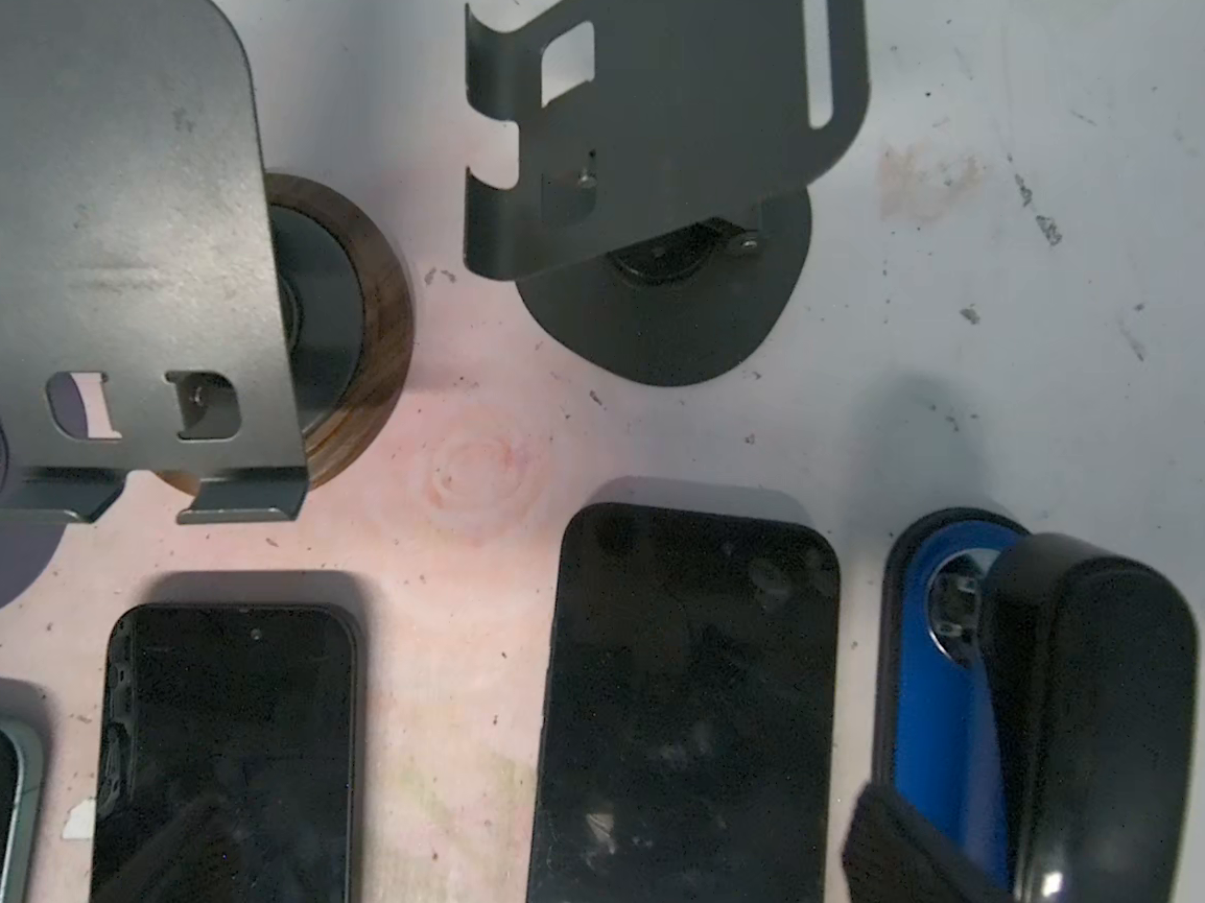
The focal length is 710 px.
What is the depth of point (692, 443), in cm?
19.8
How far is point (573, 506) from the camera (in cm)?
19.9
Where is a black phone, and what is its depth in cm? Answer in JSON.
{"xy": [678, 854], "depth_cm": 17.6}
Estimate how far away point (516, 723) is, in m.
0.192
